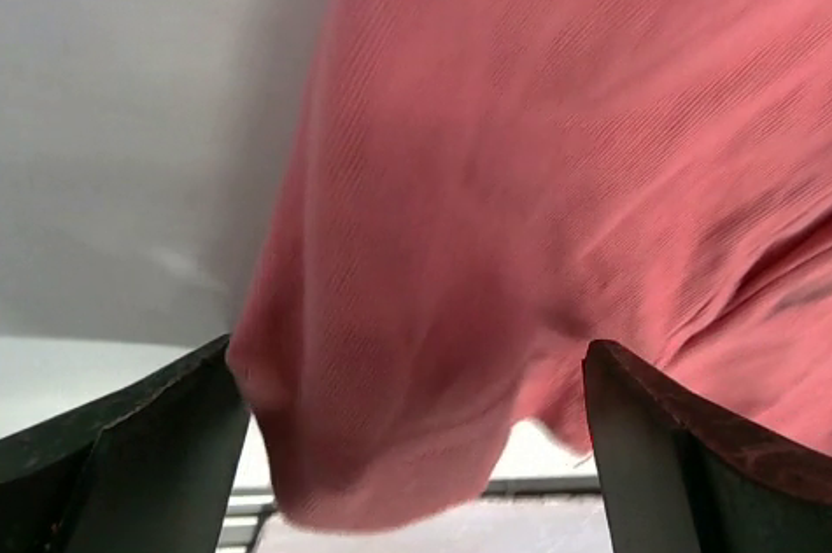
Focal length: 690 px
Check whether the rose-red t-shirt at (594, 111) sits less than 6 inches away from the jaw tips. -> yes
